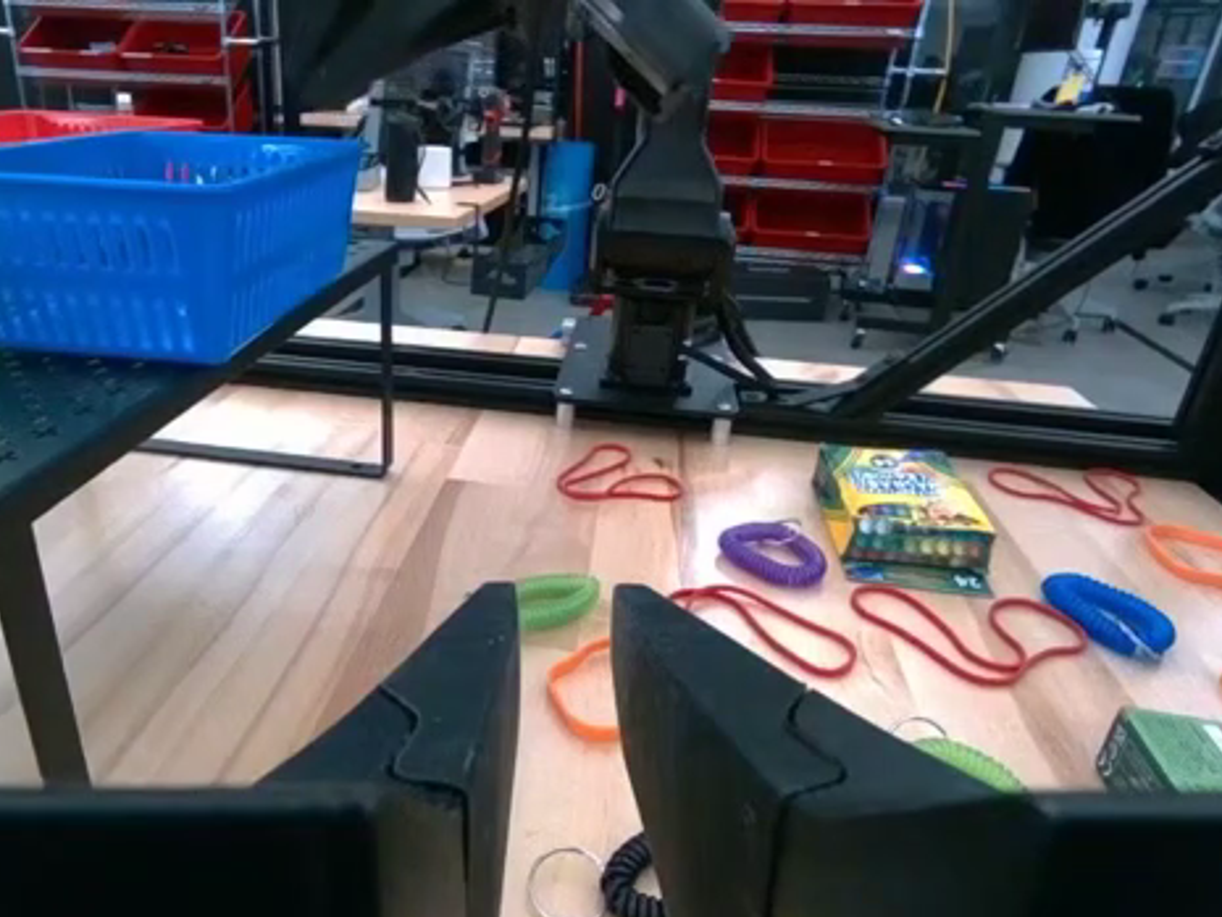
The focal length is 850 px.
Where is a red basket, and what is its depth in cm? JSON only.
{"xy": [813, 148], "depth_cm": 385.7}
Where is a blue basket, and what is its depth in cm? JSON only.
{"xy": [130, 245], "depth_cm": 24.1}
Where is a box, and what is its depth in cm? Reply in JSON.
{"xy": [913, 534], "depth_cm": 43.0}
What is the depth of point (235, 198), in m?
0.260
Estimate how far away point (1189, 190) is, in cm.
48.4
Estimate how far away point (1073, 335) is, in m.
3.550
